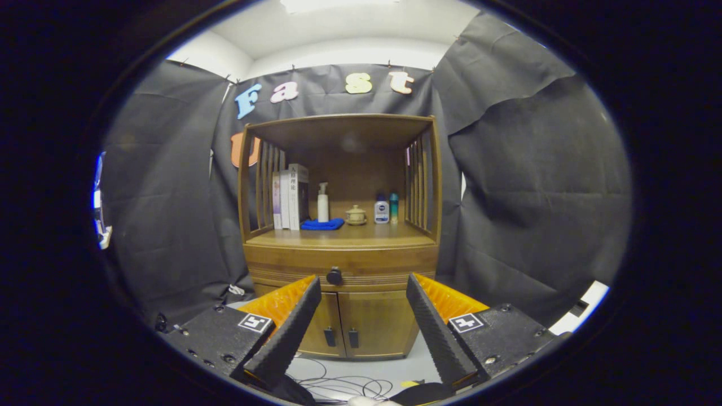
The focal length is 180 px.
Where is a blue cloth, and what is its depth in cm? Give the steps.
Position in the image: (322, 224)
Edge pixels: (300, 226), (343, 223)
Apparent size = √((343 − 300)² + (226 − 223)²) = 43 px
Actual size ≈ 17.2 cm
Depth = focal length × actual size ÷ apparent size = 180 × 17.2 ÷ 43 = 72.0 cm
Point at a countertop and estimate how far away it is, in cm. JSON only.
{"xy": [361, 234], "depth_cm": 60.1}
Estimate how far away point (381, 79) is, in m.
1.17
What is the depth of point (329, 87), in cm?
114.8
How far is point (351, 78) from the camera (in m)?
1.15
